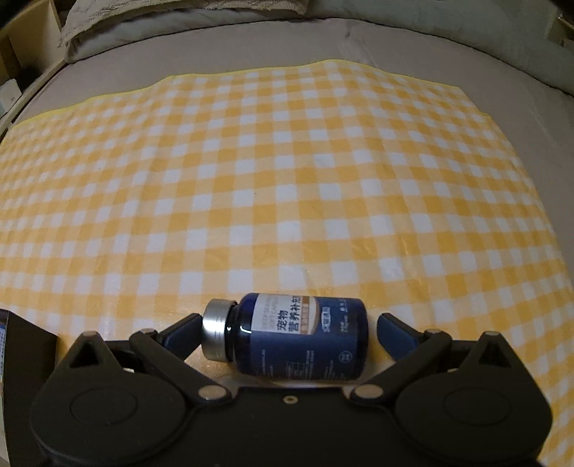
Depth to the surface at (242, 119), please. Tell me briefly.
28.8 centimeters.
Estimate how far the surface at (427, 64) lies from the surface at (155, 148) in the physical scene. Tell me briefly.
Approximately 52.5 centimeters.
distance from camera to the surface at (184, 246)? Tell me briefly.
Somewhere near 21.3 centimeters.
